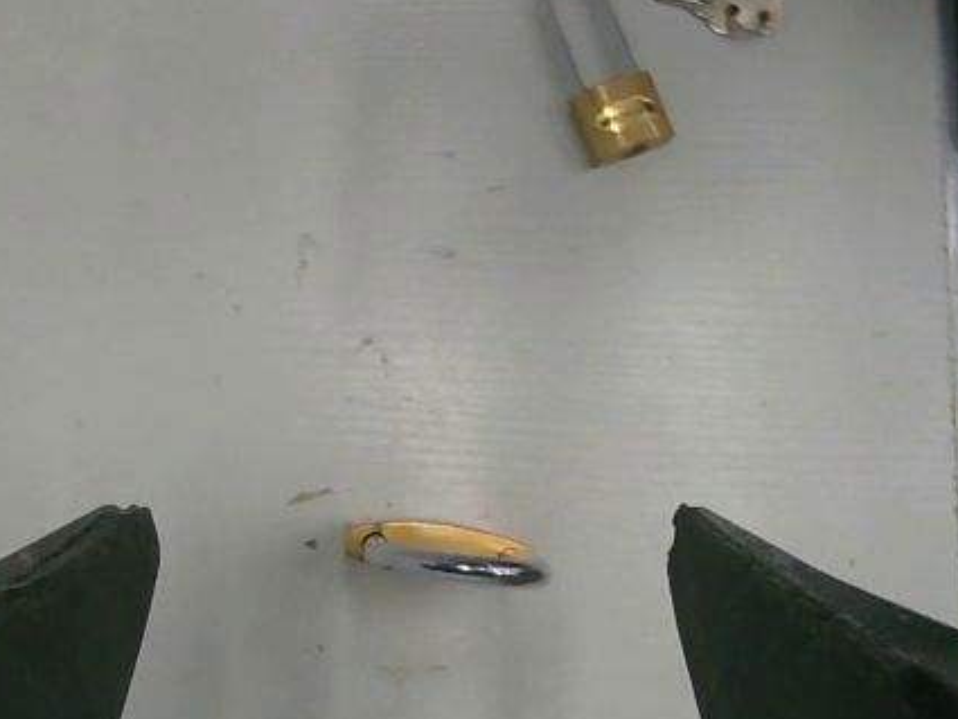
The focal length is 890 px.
Panning which way, right or left, would be a mistake if you want the key at column 717, row 10 centred in the shot?
=> left
To separate the key at column 717, row 10 from the gripper, is it good advice to move the key at column 717, row 10 toward the camera image's right?
=> yes
